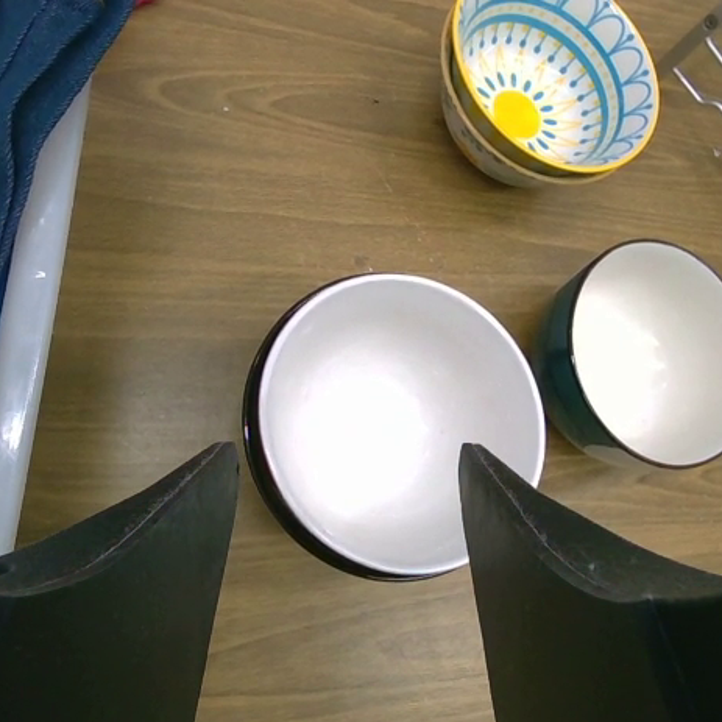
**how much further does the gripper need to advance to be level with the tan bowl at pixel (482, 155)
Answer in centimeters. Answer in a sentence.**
In the gripper's forward direction, the gap from the tips to the tan bowl at pixel (482, 155) measures 20.8cm.

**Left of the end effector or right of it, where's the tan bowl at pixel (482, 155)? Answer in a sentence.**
To bring the tool in line with the tan bowl at pixel (482, 155), nudge it right.

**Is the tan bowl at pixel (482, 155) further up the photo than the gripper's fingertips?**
Yes.

